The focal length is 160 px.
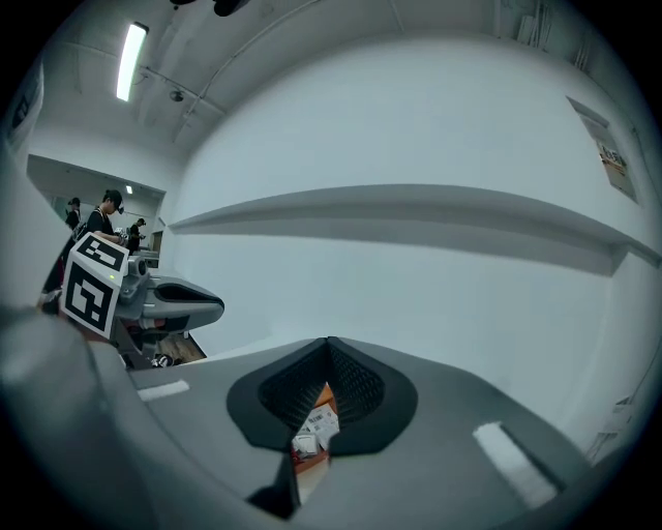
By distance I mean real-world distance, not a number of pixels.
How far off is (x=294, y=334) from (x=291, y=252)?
420mm

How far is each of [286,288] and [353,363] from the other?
0.739m

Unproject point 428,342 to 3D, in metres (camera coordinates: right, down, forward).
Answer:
(0.345, 0.282, 0.467)

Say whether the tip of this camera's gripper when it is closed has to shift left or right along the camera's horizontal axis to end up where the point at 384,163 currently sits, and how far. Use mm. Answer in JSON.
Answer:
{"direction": "right", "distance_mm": 171}

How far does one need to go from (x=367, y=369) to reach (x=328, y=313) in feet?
2.010

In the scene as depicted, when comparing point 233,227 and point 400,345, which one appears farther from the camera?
point 233,227

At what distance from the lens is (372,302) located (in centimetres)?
57.5

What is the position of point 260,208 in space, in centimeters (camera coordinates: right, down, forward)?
(-41.9, -31.7, 84.3)

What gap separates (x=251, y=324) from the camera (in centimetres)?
88.6

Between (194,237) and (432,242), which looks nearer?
(432,242)

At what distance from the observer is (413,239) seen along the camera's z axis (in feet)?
1.723

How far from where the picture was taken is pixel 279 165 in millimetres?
640

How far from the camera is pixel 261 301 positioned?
2.799ft

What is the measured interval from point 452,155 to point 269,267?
0.925 metres

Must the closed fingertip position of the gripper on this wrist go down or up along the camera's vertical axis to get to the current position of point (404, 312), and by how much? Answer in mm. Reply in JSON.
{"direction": "down", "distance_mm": 125}

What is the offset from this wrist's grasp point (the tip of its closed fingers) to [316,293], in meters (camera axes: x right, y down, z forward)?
(-0.063, 0.086, 0.584)

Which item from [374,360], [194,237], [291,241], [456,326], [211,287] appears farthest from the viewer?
[194,237]

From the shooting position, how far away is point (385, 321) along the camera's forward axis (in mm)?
547

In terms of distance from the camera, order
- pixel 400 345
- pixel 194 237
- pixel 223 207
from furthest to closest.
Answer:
pixel 194 237, pixel 223 207, pixel 400 345

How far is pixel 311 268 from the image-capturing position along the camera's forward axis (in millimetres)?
710

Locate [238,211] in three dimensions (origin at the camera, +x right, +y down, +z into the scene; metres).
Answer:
(-0.633, -0.346, 0.942)

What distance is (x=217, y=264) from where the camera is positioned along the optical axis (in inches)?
44.55

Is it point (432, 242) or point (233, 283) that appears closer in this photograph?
point (432, 242)

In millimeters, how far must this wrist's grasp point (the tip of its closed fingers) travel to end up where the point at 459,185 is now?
492

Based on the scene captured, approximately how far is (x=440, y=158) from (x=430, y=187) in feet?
0.312

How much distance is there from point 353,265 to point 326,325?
0.950 ft

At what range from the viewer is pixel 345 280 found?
24.92 inches
